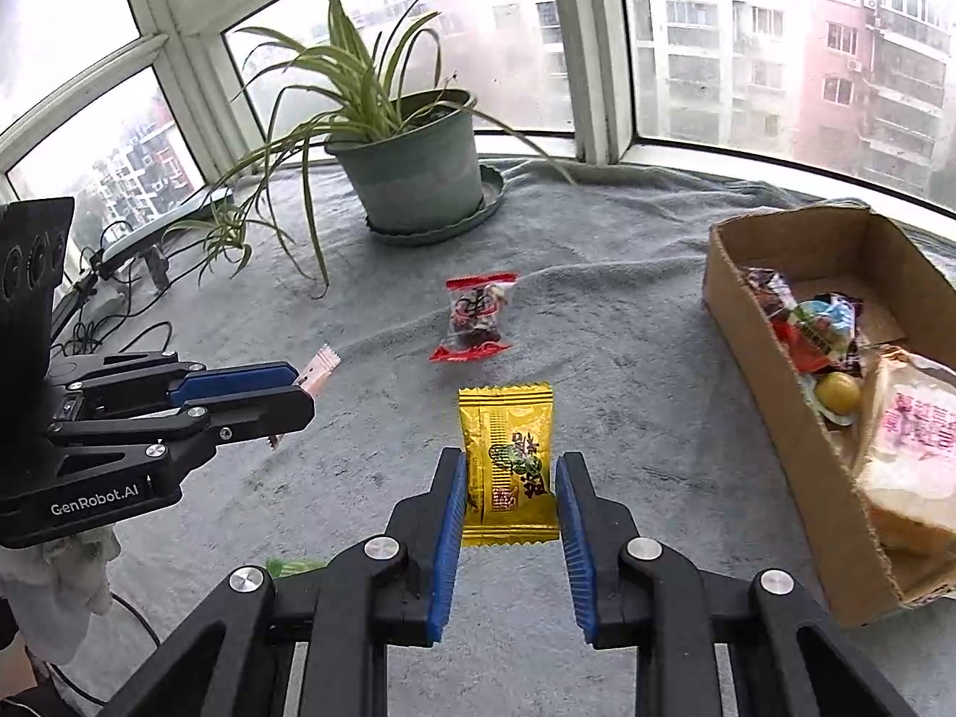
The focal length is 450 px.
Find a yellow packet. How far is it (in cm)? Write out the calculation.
Pixel: (505, 424)
Opposite edges: (503, 388), (510, 543)
Size in the image = sqrt((510 - 503)^2 + (543 - 388)^2) = 155 px
Physical size: about 4.3 cm
Depth = focal length * physical size / size in the image = 450 * 4.3 / 155 = 12.5 cm
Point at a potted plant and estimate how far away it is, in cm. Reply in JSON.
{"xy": [404, 150], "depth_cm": 33.2}
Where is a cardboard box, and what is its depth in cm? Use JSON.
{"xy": [851, 251], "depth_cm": 27.1}
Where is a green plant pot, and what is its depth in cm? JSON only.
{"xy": [417, 182], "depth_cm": 36.3}
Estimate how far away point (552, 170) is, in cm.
44.8
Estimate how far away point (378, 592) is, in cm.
6.8
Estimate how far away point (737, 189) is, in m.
0.378
